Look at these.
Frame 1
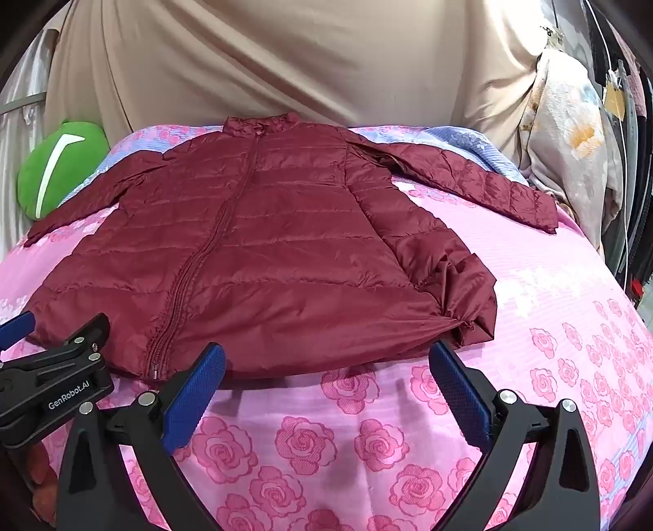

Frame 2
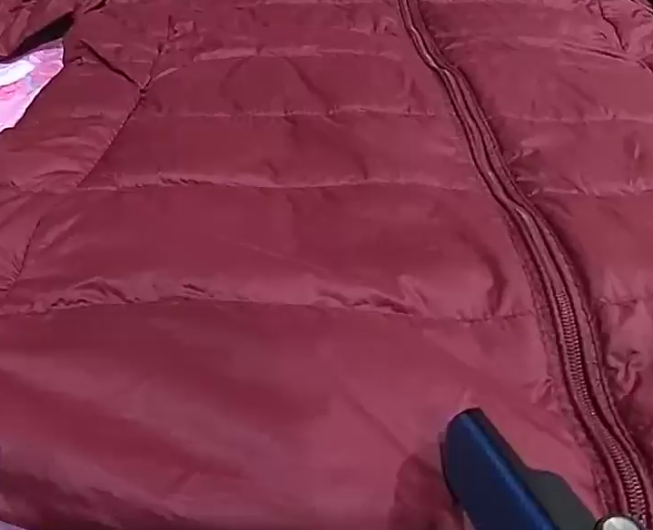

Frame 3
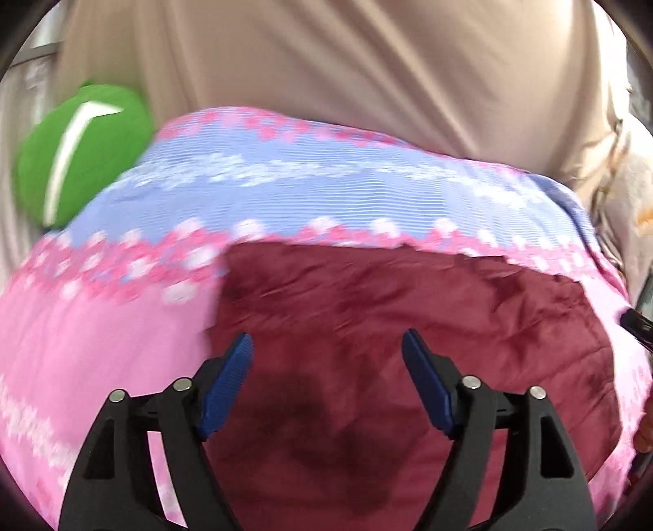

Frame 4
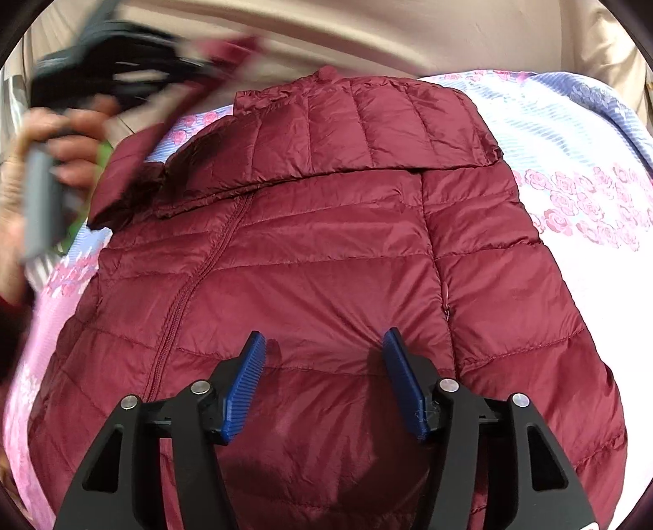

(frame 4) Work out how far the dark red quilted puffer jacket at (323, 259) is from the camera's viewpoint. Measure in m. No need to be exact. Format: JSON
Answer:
{"answer_m": 0.16}
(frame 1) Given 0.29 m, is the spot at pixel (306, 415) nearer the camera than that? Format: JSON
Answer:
{"answer": true}
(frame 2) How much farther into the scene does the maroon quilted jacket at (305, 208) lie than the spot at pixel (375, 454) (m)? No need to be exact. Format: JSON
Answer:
{"answer_m": 0.08}
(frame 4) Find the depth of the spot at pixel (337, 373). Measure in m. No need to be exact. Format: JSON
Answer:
{"answer_m": 0.11}
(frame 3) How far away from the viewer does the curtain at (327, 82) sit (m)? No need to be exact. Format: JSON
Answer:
{"answer_m": 0.38}
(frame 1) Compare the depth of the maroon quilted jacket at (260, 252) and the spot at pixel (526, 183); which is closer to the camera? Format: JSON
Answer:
{"answer": "maroon quilted jacket at (260, 252)"}
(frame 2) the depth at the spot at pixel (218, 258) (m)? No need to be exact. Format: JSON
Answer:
{"answer_m": 0.16}
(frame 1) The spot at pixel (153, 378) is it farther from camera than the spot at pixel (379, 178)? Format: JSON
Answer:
{"answer": false}
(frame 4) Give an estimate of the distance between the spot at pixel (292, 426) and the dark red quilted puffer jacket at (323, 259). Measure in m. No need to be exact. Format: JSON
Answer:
{"answer_m": 0.10}
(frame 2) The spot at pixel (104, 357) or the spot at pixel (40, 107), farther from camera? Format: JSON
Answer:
{"answer": "spot at pixel (40, 107)"}
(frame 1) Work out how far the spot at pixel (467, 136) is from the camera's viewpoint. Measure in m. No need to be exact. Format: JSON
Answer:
{"answer_m": 0.50}
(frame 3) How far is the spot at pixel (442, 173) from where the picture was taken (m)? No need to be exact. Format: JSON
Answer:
{"answer_m": 0.44}
